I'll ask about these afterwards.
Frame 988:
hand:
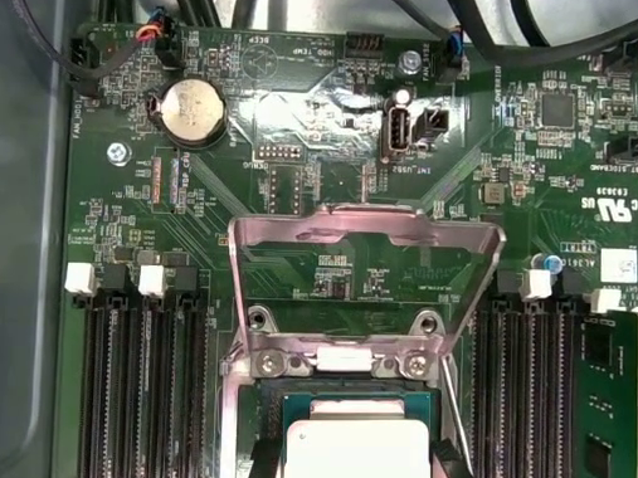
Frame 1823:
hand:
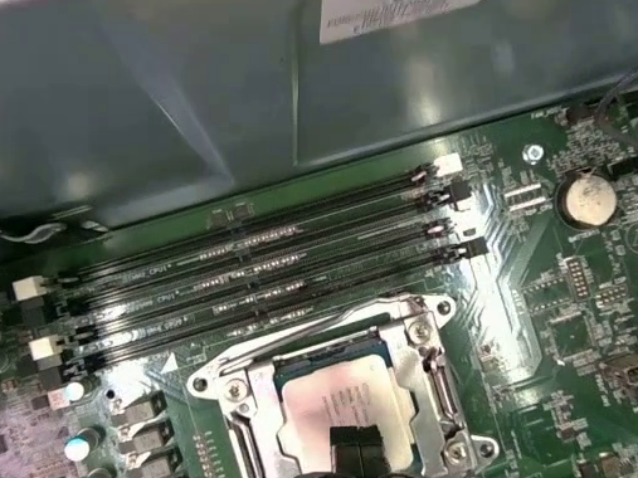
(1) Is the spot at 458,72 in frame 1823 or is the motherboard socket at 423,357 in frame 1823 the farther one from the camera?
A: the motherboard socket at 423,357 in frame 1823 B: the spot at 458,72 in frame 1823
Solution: A: the motherboard socket at 423,357 in frame 1823
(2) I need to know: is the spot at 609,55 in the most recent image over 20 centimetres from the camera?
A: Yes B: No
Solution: B: No
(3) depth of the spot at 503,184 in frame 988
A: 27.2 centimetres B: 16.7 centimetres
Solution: B: 16.7 centimetres
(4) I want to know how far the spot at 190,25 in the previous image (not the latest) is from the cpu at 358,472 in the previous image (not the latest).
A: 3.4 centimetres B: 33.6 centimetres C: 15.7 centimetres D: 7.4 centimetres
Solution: C: 15.7 centimetres
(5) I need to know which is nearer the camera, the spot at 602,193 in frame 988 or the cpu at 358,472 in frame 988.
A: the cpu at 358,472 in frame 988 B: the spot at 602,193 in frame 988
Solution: A: the cpu at 358,472 in frame 988
